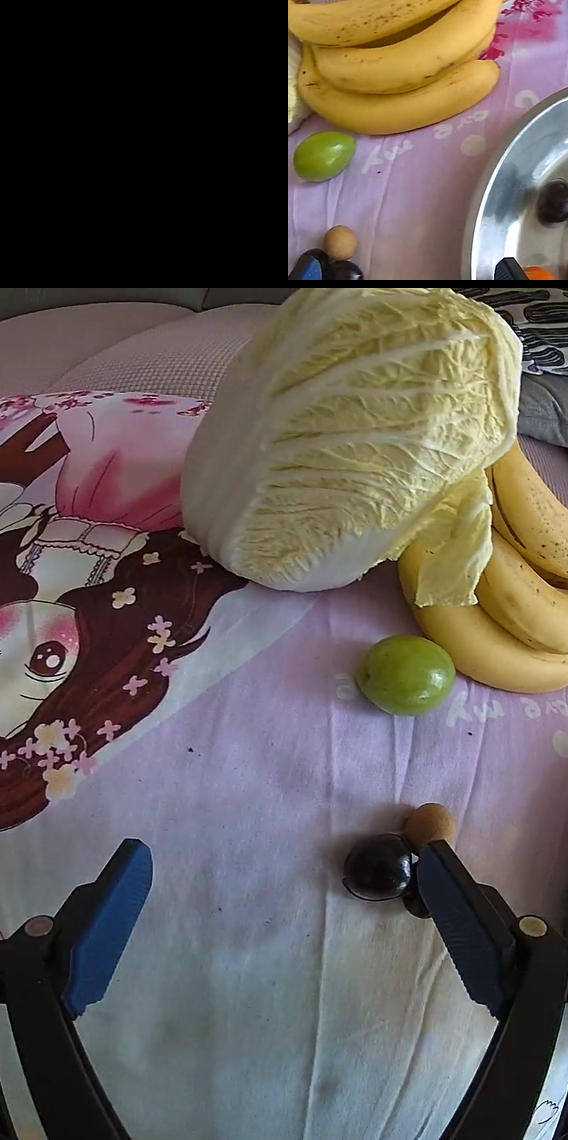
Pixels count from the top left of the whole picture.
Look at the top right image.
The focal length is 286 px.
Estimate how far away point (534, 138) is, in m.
0.167
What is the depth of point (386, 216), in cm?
20.9
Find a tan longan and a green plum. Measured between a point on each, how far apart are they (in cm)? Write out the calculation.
Tan longan: pixel (341, 242), depth ≈ 19.5 cm
Green plum: pixel (324, 155), depth ≈ 21.8 cm
Offset in the image plane ≈ 6.6 cm
Depth offset = 21.8 − 19.5 = 2.3 cm
Total distance = √(offset in the image plane² + depth offset²) = √(6.6² + 2.3²) = 7.0 cm
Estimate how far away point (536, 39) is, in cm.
22.8
